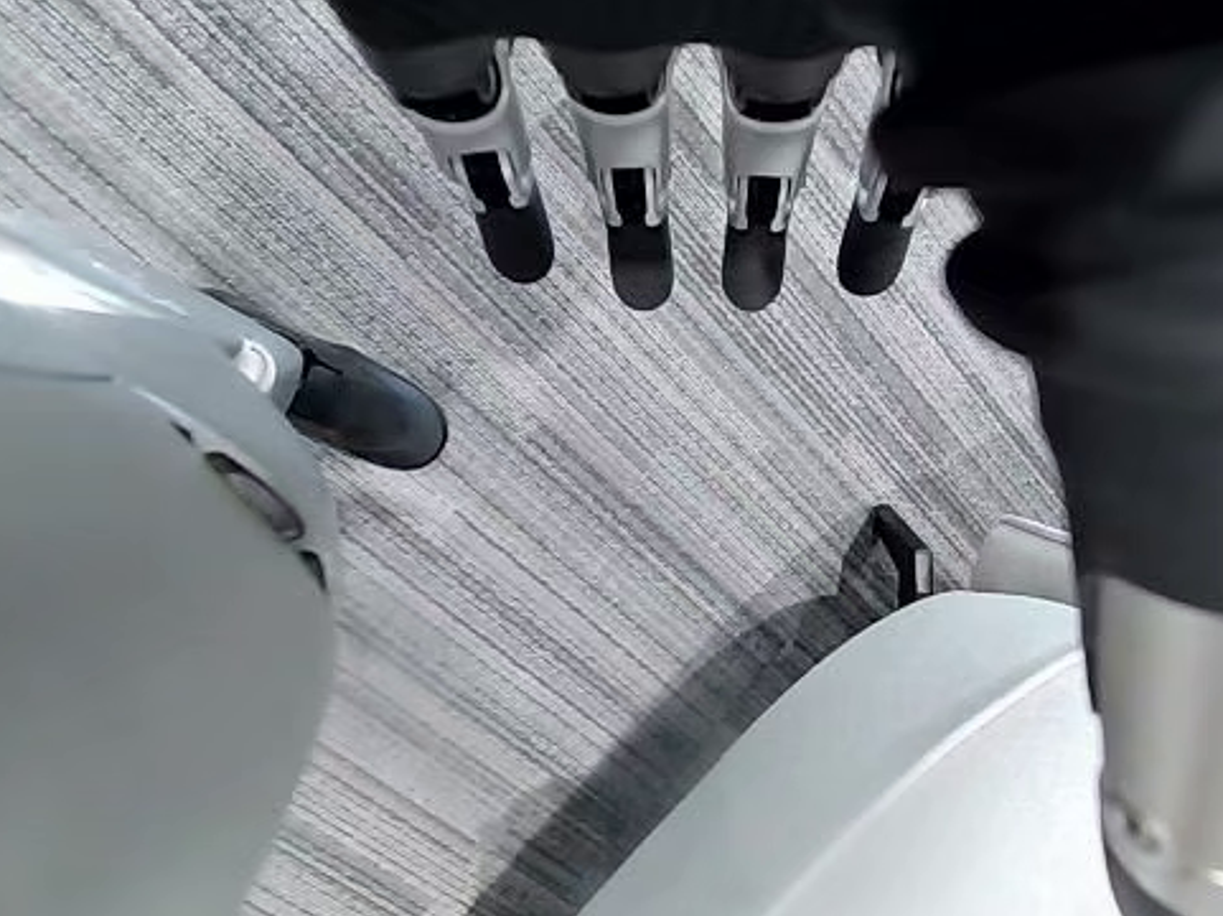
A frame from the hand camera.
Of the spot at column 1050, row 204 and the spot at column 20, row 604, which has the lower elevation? spot at column 20, row 604
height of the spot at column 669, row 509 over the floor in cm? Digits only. 0.0
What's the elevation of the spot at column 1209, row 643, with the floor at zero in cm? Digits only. 54.7
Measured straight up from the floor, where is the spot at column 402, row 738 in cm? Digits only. 0.0
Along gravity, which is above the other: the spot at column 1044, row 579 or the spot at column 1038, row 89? spot at column 1038, row 89
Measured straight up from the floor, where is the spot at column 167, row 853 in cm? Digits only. 41.1
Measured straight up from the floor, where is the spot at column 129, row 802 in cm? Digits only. 41.8
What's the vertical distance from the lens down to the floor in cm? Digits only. 59.5
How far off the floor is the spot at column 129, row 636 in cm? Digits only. 41.2
